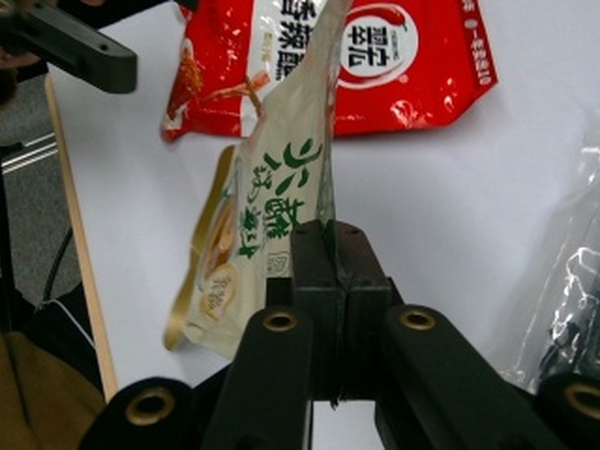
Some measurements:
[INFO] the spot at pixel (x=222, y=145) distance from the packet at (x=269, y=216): 5.6 inches
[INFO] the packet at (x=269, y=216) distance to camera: 5.6 inches
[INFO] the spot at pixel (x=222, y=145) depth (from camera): 10.6 inches
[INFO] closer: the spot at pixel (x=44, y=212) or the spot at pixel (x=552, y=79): the spot at pixel (x=552, y=79)
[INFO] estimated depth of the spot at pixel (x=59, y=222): 41.4 inches
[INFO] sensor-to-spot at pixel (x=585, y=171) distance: 9.1 inches
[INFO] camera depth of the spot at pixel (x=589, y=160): 9.2 inches
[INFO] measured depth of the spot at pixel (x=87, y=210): 10.2 inches
